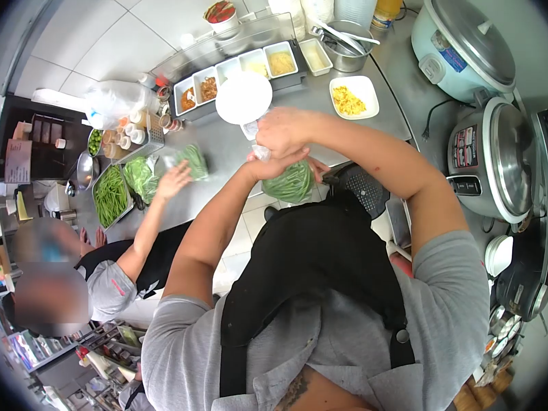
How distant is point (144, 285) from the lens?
2.483 ft

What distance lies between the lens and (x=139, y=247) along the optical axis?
599 mm

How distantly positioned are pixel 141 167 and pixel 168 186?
0.222 meters

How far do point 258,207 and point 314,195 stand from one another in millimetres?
438

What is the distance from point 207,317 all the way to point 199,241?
0.598ft

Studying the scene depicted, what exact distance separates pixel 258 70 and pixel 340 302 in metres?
0.710

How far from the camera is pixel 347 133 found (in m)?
0.318

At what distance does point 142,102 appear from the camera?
2.038 feet

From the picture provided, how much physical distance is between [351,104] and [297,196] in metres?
0.390

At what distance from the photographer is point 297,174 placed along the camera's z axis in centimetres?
41.5

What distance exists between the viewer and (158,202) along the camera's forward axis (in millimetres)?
639

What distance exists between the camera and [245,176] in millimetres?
434

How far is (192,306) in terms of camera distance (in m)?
0.287

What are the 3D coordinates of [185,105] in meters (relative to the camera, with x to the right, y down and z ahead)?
(-0.323, -0.360, 0.653)

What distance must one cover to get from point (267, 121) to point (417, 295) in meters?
0.346

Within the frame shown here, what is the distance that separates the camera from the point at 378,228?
131.3 cm

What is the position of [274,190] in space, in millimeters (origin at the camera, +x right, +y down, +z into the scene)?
(0, -33, 461)

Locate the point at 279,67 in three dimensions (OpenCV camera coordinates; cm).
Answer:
(1.9, -46.0, 59.5)
